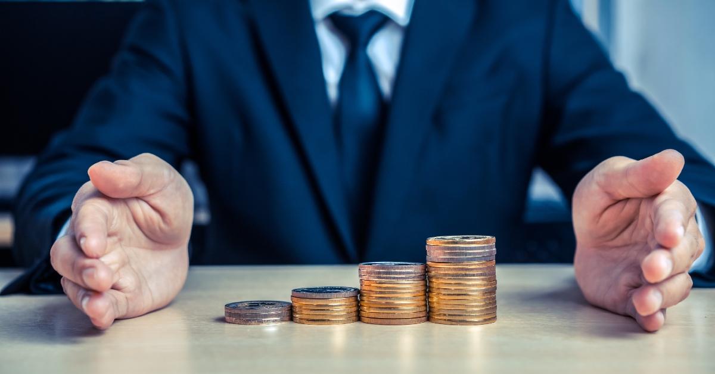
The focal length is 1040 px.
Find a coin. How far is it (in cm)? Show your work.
Location: (460, 248)
Opposite edges: (425, 248), (496, 246)
Size in pixels = √((496 − 425)² + (248 − 246)²) = 71 px
Physical size ≈ 2.8 cm
Depth = focal length × physical size ÷ size in pixels = 1040 × 2.8 ÷ 71 = 41.0 cm
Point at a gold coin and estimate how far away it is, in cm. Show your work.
Location: (461, 240)
Opposite edges: (425, 241), (496, 239)
Size in pixels = √((496 − 425)² + (241 − 239)²) = 71 px
Physical size ≈ 2.8 cm
Depth = focal length × physical size ÷ size in pixels = 1040 × 2.8 ÷ 71 = 41.0 cm
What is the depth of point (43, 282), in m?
0.487
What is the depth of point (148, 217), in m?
0.421
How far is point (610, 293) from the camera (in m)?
0.418
